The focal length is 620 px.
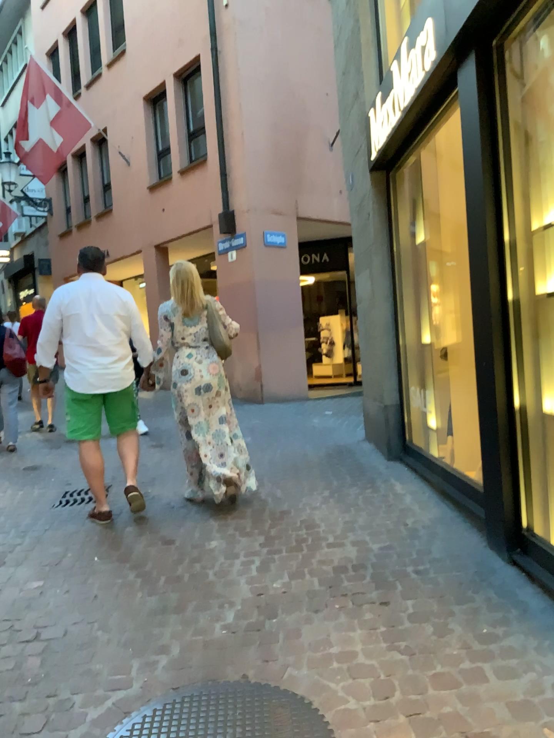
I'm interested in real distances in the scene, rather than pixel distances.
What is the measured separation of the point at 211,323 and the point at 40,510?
1.79m

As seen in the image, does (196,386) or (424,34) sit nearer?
(424,34)

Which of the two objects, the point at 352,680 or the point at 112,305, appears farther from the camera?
the point at 112,305

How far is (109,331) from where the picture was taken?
389 centimetres

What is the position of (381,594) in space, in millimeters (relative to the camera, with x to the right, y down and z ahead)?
(466, 1033, 2729)

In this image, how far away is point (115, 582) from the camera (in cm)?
309

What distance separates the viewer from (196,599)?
2.83m

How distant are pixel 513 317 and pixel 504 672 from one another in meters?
1.55

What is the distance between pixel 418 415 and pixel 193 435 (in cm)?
169

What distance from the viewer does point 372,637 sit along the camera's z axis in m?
2.38

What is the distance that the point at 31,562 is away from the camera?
11.3 ft

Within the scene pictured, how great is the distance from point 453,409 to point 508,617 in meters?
1.43

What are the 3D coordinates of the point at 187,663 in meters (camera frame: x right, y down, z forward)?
(-0.33, 1.15, 2.33)

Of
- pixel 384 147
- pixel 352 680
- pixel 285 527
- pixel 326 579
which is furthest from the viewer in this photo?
pixel 384 147

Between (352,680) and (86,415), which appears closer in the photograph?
(352,680)

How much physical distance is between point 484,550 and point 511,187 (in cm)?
179

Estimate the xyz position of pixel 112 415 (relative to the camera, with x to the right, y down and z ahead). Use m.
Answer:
(-1.07, 0.36, 4.05)

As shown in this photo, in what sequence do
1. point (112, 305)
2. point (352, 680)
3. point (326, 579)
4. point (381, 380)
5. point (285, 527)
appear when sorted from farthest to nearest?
1. point (381, 380)
2. point (112, 305)
3. point (285, 527)
4. point (326, 579)
5. point (352, 680)

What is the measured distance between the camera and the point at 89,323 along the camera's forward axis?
3.86m

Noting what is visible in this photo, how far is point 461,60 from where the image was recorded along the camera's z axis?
2945 mm

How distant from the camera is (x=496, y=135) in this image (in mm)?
2904

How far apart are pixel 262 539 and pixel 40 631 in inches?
50.7

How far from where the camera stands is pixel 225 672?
226 centimetres
